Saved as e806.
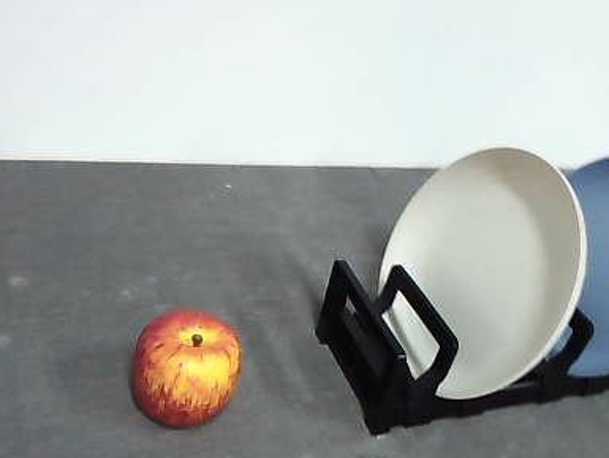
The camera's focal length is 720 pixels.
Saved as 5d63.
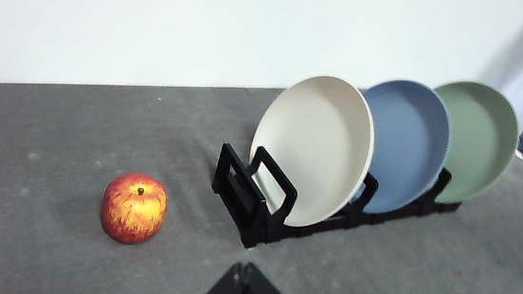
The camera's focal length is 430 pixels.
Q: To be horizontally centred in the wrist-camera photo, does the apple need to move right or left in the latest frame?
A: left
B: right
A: B: right
